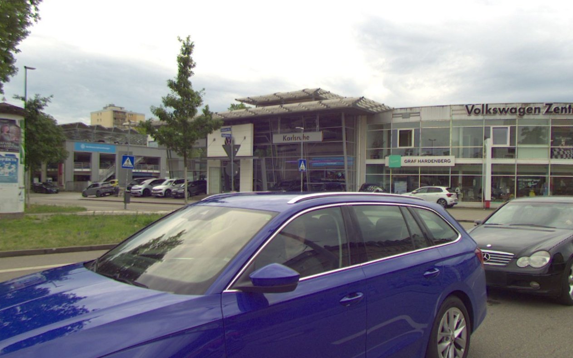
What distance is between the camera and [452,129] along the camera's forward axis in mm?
34009

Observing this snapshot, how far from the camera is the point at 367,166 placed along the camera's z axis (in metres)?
37.4

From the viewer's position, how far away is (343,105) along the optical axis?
111 feet

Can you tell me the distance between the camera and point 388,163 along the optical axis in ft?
117

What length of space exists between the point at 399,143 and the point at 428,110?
6294mm

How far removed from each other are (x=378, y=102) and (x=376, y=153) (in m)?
5.44

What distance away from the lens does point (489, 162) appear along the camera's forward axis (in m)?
31.1

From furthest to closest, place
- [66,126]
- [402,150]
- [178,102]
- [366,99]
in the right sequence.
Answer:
[66,126], [402,150], [366,99], [178,102]

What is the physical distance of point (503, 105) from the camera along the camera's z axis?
33096mm

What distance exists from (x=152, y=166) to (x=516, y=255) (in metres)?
76.2

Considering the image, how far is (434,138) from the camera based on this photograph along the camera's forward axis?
126ft

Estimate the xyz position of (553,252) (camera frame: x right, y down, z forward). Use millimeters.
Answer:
(3439, 920, 6008)

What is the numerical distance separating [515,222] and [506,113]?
2872 centimetres

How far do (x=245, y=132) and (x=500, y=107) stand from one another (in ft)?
65.4

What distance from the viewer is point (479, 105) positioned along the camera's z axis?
33452 mm

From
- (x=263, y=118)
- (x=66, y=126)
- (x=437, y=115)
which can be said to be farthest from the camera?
(x=66, y=126)

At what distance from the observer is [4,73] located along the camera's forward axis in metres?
24.9

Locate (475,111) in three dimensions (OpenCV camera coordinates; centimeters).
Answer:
(1368, -471, 3351)

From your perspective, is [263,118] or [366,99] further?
[263,118]

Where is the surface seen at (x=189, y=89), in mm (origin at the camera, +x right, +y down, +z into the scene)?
(-3517, -3110, 16251)

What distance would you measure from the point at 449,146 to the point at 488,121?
3.89 metres

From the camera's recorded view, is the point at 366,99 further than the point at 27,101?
Yes

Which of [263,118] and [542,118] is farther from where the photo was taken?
[263,118]
